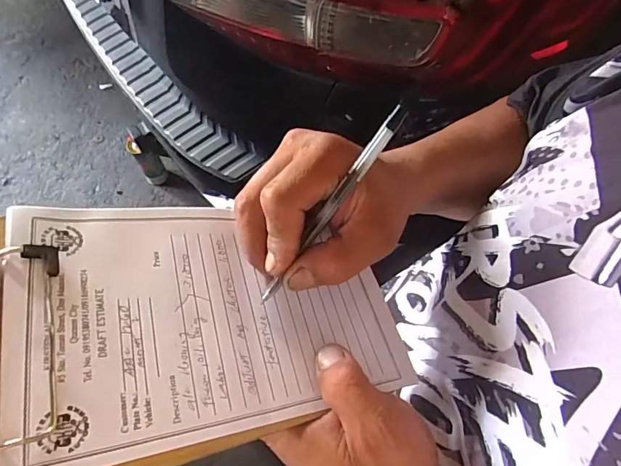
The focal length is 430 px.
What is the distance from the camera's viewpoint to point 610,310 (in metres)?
0.20

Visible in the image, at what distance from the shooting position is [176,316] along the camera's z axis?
9.12 inches

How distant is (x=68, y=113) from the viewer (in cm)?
191.5

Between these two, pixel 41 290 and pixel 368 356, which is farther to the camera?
pixel 368 356

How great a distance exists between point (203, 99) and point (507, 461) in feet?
2.59

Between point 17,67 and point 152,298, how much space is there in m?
2.42

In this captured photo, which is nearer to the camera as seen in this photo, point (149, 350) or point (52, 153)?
point (149, 350)

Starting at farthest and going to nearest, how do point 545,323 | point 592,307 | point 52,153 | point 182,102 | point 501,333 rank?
point 52,153, point 182,102, point 501,333, point 545,323, point 592,307

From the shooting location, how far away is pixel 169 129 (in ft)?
2.86

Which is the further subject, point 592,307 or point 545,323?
point 545,323

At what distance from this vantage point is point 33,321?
201 millimetres

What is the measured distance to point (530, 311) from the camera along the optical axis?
0.24 m

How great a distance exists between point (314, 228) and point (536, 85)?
0.27m

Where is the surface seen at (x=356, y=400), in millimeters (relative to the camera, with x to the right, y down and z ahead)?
(23, 85, 217)

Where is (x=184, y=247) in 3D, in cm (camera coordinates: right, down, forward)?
(-7.6, 0.9, 25.8)

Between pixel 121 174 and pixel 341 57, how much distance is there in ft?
5.01

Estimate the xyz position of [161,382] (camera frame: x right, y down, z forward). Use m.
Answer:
(-0.073, 0.073, 0.209)

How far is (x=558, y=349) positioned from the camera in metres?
0.22

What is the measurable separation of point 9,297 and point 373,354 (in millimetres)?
199

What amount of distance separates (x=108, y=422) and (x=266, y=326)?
0.09 m

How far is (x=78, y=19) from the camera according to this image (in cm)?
107.8

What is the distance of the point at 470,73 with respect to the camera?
0.47 meters

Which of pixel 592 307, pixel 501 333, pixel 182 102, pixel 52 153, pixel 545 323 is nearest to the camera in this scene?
pixel 592 307
